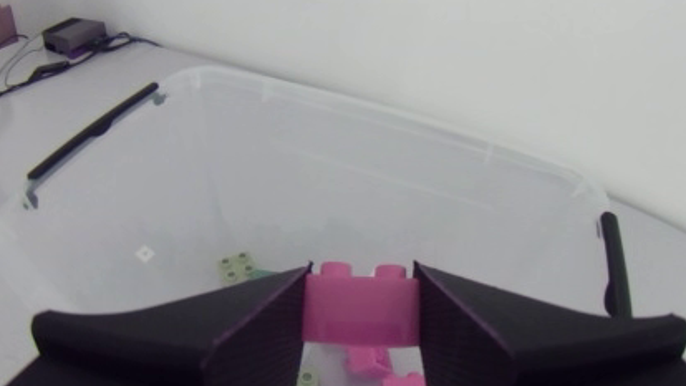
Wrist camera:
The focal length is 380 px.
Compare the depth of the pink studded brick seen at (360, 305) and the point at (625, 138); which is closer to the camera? pink studded brick seen at (360, 305)
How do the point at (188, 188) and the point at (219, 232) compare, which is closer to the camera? point at (188, 188)
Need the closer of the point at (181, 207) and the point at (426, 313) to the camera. point at (426, 313)
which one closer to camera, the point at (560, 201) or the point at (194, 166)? point at (560, 201)
